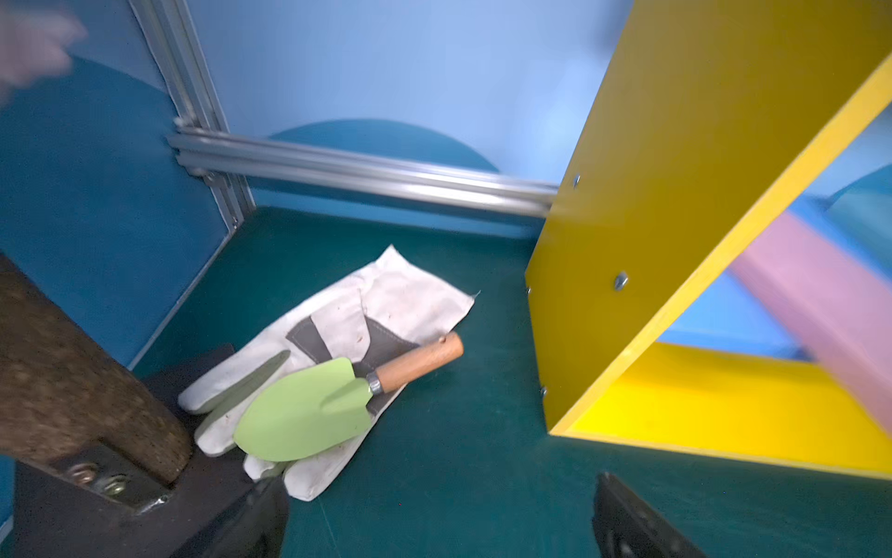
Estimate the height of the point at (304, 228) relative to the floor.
0.0 inches.
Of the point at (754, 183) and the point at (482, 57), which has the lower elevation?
The point at (482, 57).
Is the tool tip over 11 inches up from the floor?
Nope.
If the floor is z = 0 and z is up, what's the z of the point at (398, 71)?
6.5 inches.
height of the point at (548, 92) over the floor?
6.7 inches.
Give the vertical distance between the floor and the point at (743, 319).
5.7 inches.
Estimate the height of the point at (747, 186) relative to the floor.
8.5 inches.
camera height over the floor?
10.4 inches.
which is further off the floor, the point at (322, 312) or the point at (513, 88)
The point at (513, 88).
